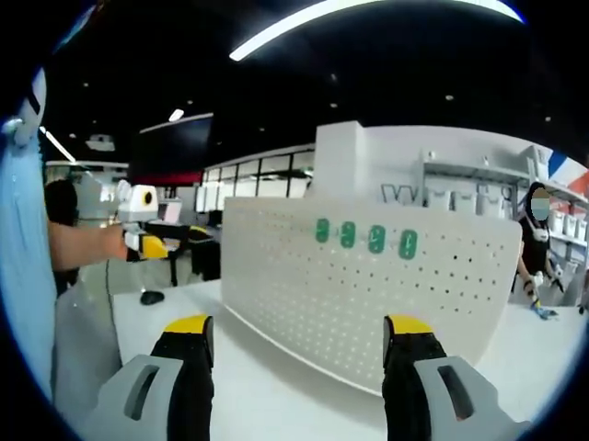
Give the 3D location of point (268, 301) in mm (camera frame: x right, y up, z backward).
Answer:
(-73, -185, -453)

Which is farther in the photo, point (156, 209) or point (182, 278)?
point (182, 278)

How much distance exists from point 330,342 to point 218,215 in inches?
113.66

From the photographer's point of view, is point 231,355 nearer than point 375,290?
No

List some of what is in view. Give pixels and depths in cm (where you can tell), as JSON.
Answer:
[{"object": "person", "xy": [537, 243]}, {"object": "green hooks", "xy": [376, 241], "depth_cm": 29.0}, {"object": "white table", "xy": [276, 390], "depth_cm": 28.1}]

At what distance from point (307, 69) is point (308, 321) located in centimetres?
245.4

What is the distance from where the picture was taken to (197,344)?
68 millimetres

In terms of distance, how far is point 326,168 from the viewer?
9.404 feet

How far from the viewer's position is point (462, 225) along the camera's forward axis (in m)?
0.20

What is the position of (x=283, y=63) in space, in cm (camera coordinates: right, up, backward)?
(-16.2, 189.8, -166.9)

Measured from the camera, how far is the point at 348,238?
1.054 feet

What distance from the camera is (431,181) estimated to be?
201.8 centimetres

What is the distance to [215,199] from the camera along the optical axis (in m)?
5.20

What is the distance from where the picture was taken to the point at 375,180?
8.585ft

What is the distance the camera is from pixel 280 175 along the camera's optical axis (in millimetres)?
4275

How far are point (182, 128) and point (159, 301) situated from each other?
30.18 inches

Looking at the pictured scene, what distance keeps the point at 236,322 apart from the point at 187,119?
0.90m

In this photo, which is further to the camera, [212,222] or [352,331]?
[212,222]
